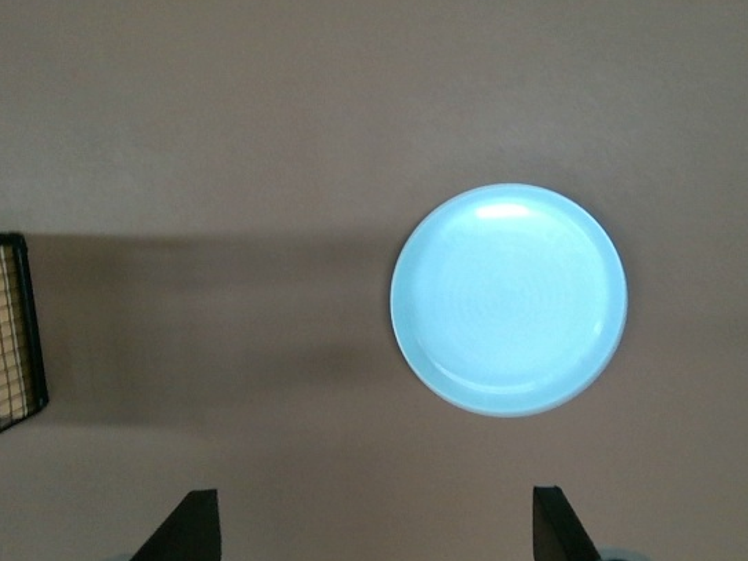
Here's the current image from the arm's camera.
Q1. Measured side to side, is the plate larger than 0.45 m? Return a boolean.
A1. false

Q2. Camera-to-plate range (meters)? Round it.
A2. 0.43

